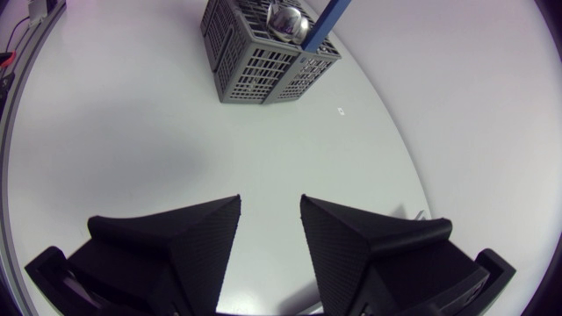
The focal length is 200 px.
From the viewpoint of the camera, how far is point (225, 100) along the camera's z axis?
0.265 metres

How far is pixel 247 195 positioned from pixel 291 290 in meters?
0.135

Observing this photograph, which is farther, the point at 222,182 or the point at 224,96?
the point at 224,96

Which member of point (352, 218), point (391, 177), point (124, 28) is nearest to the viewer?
point (352, 218)

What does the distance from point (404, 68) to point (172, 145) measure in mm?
634

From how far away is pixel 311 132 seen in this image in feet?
1.085

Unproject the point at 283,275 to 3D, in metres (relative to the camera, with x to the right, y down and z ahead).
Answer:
(0.012, 0.154, 0.206)

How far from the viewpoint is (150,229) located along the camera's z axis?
0.177 feet

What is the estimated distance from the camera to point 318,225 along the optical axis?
0.091m

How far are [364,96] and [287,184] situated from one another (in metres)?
0.389

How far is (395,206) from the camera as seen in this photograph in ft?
1.209

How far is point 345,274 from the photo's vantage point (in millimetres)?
63

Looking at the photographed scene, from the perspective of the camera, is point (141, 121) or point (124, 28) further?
point (124, 28)

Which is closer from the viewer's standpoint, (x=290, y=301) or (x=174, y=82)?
(x=290, y=301)

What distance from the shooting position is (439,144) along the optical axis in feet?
1.431

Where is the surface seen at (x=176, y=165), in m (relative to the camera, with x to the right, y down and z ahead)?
(-0.110, 0.020, 0.207)

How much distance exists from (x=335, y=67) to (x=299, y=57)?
32.9 centimetres

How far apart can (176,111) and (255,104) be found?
4.79 inches

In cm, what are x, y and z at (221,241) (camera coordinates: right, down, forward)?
(-2.8, 5.1, 9.8)

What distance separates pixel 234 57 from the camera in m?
0.221

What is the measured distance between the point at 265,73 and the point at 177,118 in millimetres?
125

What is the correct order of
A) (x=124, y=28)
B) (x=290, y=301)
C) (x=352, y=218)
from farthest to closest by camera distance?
(x=124, y=28), (x=290, y=301), (x=352, y=218)

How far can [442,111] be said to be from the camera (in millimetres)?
412
